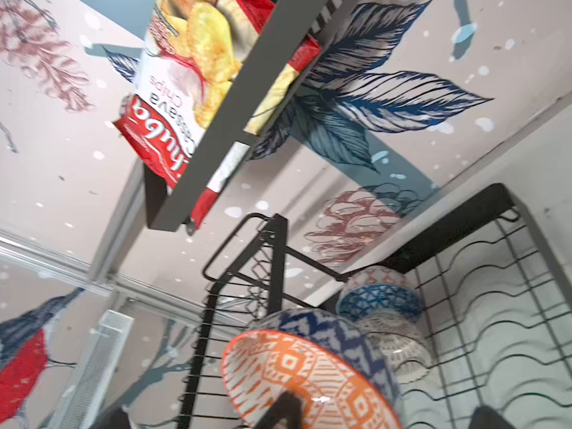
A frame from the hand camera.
1. Suppose a robot drags the black dish rack at (523, 358) a little to the right. Relative to the image, is that toward the centre or away from the centre?
away from the centre
2. To approach the black dish rack at (523, 358), should a gripper at the image's centre head right or left in the picture?
right
